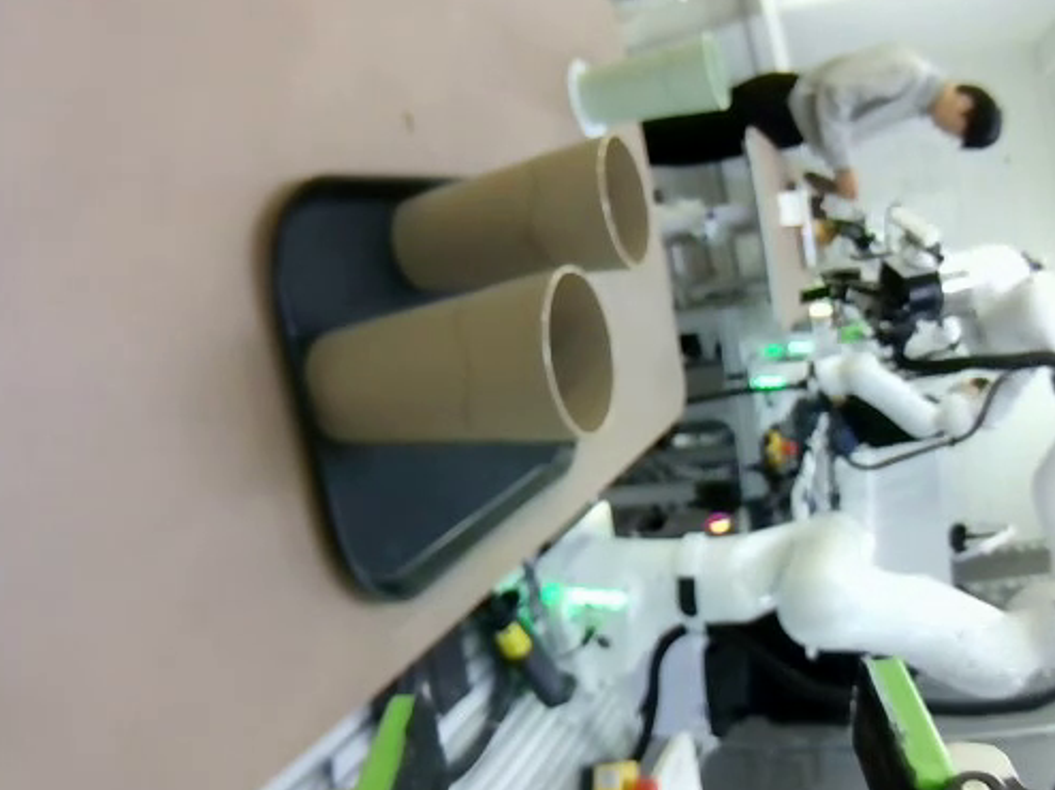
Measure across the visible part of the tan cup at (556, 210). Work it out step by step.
Real span: about 16.9 cm
Endpoints: (394, 234), (645, 198)
Apparent span = sqrt((645 - 394)^2 + (234 - 198)^2) = 254 px
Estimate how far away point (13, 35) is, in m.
0.25
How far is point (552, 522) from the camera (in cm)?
68.1
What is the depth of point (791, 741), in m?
3.94
